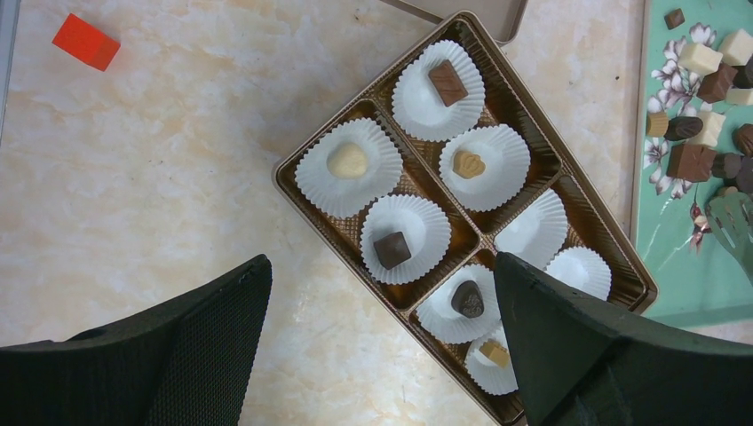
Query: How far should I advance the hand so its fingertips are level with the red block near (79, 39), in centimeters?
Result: 18.4 cm or so.
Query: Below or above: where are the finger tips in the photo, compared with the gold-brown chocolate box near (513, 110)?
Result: The finger tips appear below the gold-brown chocolate box near (513, 110) in the photo.
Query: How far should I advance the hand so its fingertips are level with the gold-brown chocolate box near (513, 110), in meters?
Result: Still 0.197 m.
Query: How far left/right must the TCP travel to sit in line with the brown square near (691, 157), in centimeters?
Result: My estimate is 31.7 cm to the right.
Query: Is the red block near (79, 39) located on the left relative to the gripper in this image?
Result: Yes
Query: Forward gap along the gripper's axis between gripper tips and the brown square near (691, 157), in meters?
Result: It's 0.215 m.
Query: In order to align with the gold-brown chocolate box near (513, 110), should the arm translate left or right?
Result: The answer is right.
